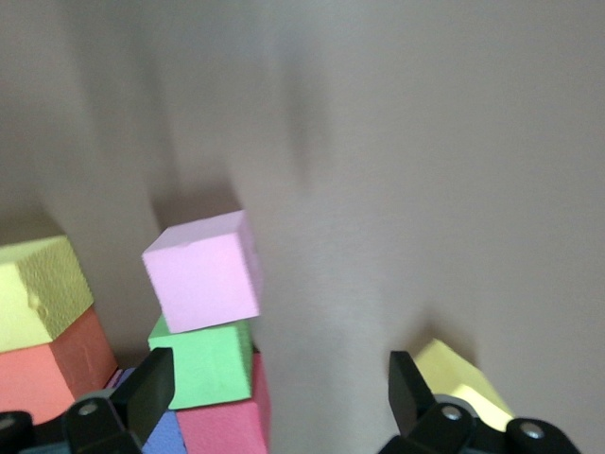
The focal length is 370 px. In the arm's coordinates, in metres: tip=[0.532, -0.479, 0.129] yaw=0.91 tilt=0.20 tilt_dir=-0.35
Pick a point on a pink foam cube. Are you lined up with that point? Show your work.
Pink foam cube: at (202, 265)
Where the gripper would land: (281, 261)
Error right in the picture ≈ -0.048 m
Error up in the picture ≈ 0.023 m
Picture right, in the arm's axes = (cos(yaw), sin(yaw)) = (cos(0.91), sin(0.91)) = (0.614, 0.790)
Picture up, in the arm's axes = (-sin(yaw), cos(yaw)) = (-0.790, 0.614)
Move = error right × picture right + error up × picture up = -0.048 × (0.614, 0.790) + 0.023 × (-0.790, 0.614) = (-0.048, -0.024) m
New position = tip + move = (0.532, -0.479) + (-0.048, -0.024) = (0.484, -0.503) m
Length of the move = √((-0.048)² + (-0.024)²) = 0.054 m
Lined up (within 0.02 m)? 0.054 ≥ 0.02, so no
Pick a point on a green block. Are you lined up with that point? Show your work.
Green block: at (213, 357)
Where the gripper would land: (281, 261)
Error right in the picture ≈ -0.048 m
Error up in the picture ≈ -0.042 m
Picture right, in the arm's axes = (cos(yaw), sin(yaw)) = (cos(0.91), sin(0.91)) = (0.614, 0.790)
Picture up, in the arm's axes = (-sin(yaw), cos(yaw)) = (-0.790, 0.614)
Move = error right × picture right + error up × picture up = -0.048 × (0.614, 0.790) + (-0.042) × (-0.790, 0.614) = (0.004, -0.064) m
New position = tip + move = (0.532, -0.479) + (0.004, -0.064) = (0.536, -0.543) m
Length of the move = √(0.004² + (-0.064)²) = 0.064 m
Lined up (within 0.02 m)? 0.064 ≥ 0.02, so no
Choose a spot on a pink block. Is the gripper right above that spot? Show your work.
Pink block: at (238, 426)
Where the gripper would land: (281, 261)
Error right in the picture ≈ -0.036 m
Error up in the picture ≈ -0.102 m
Picture right, in the arm's axes = (cos(yaw), sin(yaw)) = (cos(0.91), sin(0.91)) = (0.614, 0.790)
Picture up, in the arm's axes = (-sin(yaw), cos(yaw)) = (-0.790, 0.614)
Move = error right × picture right + error up × picture up = -0.036 × (0.614, 0.790) + (-0.102) × (-0.790, 0.614) = (0.058, -0.091) m
New position = tip + move = (0.532, -0.479) + (0.058, -0.091) = (0.590, -0.570) m
Length of the move = √(0.058² + (-0.091)²) = 0.108 m
Lined up (within 0.02 m)? 0.108 ≥ 0.02, so no
